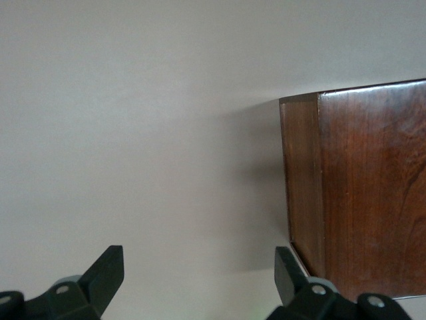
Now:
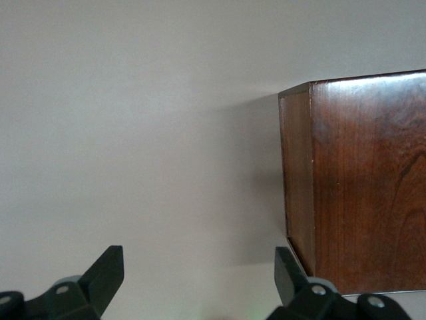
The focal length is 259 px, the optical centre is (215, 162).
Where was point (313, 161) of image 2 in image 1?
[322, 171]
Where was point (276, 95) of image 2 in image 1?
[277, 100]
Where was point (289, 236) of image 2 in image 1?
[292, 241]
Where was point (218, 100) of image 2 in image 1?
[218, 107]
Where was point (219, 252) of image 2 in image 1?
[222, 259]
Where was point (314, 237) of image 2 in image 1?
[324, 247]
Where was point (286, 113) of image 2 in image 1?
[289, 120]
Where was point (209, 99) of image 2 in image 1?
[209, 106]
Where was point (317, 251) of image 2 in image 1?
[327, 260]
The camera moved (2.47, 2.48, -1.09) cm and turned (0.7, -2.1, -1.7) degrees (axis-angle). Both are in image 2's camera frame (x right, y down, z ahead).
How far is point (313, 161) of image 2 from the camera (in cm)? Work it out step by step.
Match in image 1: (322, 171)
Lens distortion: small
Without the rotation = (322, 171) rotated by (-0.7, 2.1, 1.7) degrees = (333, 178)
Parallax in x = 333 − 313 = 20 px
Pixels from centre = 333 − 215 = 118 px
Depth = (focal length × move right − pixels from centre × move ahead) ÷ parallax = (259 × 2.47 − 118 × (-1.09)) ÷ 20 = (639.73 − (-128.62)) ÷ 20 = 768.35 ÷ 20 = 38.4 cm
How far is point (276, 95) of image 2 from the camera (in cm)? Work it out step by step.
Match in image 1: (277, 100)
Lens distortion: small
Without the rotation = (277, 100) rotated by (-0.7, 2.1, 1.7) degrees = (289, 105)
Parallax in x = 289 − 276 = 13 px
Pixels from centre = 289 − 215 = 74 px
Depth = (focal length × move right − pixels from centre × move ahead) ÷ parallax = (259 × 2.47 − 74 × (-1.09)) ÷ 13 = (639.73 − (-80.66)) ÷ 13 = 720.39 ÷ 13 = 55.4 cm
